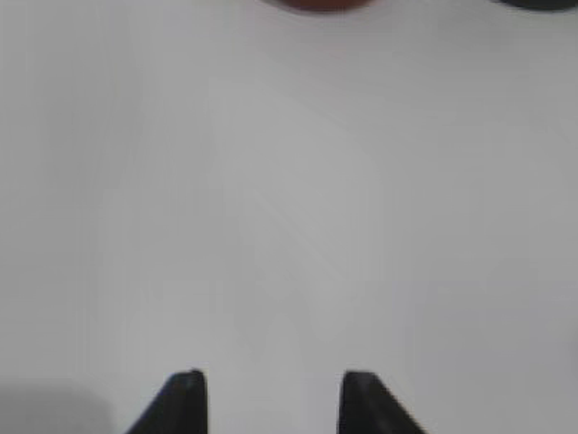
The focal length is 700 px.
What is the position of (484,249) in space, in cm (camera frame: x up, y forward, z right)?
(-1.5, 32.3, 8.8)

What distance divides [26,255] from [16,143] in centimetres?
6.7

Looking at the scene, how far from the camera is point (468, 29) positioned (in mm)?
403

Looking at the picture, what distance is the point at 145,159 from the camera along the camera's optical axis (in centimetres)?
34.6

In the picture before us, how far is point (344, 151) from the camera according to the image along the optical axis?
0.35 m

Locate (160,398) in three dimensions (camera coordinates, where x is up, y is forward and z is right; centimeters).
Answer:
(-2.7, 10.4, -1.9)

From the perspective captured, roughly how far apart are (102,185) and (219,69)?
0.10 m

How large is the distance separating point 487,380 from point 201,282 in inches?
4.96

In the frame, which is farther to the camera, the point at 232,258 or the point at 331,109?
the point at 331,109

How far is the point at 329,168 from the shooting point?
346mm

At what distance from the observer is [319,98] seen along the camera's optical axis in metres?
0.37

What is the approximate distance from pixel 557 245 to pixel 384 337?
0.307ft

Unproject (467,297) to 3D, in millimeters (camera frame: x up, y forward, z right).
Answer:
(-35, 309, 77)

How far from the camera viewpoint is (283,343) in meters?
0.29

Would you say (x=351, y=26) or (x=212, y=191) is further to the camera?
(x=351, y=26)

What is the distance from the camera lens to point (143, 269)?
1.020 feet

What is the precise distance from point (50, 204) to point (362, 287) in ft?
0.49

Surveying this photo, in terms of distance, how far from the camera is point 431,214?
33.3 cm

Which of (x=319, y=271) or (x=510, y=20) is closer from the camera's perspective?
(x=319, y=271)

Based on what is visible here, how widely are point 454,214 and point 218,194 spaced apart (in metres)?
0.11

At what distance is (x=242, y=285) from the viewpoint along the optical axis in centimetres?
30.9

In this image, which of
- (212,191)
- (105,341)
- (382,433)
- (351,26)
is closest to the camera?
(382,433)

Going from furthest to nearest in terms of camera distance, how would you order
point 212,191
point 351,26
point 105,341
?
point 351,26 → point 212,191 → point 105,341
